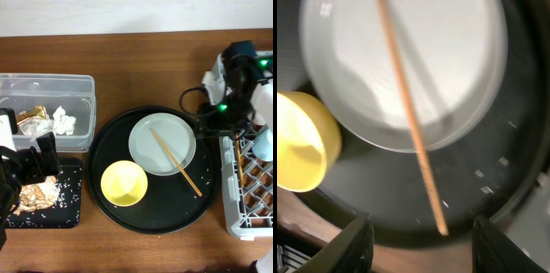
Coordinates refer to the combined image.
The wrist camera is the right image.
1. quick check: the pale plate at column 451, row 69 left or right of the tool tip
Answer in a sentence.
In the photo, the pale plate at column 451, row 69 is found to the right of the gripper.
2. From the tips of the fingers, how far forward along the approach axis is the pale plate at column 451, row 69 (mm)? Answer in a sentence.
The axial distance from the jaws to the pale plate at column 451, row 69 is 152 mm.
